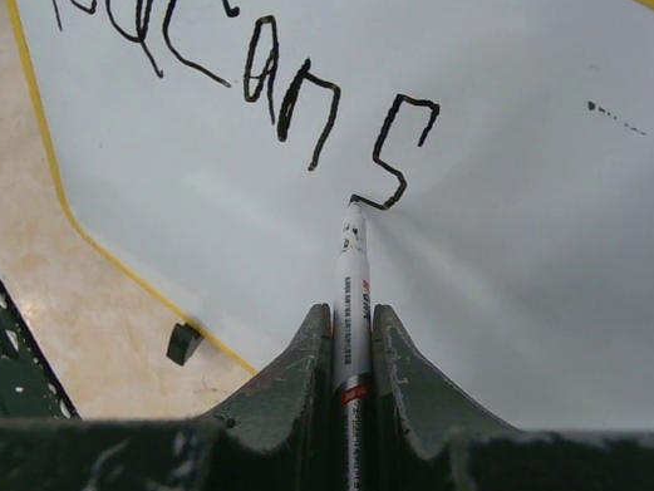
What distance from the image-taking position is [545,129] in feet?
0.44

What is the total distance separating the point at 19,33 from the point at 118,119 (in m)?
0.06

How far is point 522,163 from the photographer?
14.3 centimetres

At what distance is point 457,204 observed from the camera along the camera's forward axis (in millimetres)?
165

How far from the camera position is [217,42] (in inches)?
7.36

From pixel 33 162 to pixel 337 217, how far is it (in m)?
0.31

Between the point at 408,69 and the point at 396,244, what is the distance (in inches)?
2.52

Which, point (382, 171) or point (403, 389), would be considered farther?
point (382, 171)

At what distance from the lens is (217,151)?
223 millimetres

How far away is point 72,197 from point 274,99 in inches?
8.00

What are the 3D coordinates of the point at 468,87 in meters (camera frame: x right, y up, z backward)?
(0.038, 0.042, -0.140)

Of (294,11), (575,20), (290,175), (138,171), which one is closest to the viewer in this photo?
(575,20)

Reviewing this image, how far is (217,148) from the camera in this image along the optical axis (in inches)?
8.76

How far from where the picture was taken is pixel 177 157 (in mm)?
243

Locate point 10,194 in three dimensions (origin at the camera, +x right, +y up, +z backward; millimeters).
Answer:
(-233, 38, -420)

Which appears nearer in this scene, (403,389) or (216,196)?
(403,389)

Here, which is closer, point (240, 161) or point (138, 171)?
point (240, 161)

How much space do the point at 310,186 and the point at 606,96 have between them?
0.11 m

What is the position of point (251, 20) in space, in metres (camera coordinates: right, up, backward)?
(-0.023, 0.071, -0.173)

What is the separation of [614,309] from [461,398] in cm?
9.6

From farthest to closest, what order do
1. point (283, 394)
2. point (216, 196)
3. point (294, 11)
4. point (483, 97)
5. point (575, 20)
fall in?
1. point (216, 196)
2. point (294, 11)
3. point (483, 97)
4. point (575, 20)
5. point (283, 394)

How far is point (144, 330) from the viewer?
0.38 meters

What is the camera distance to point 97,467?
0.108 feet
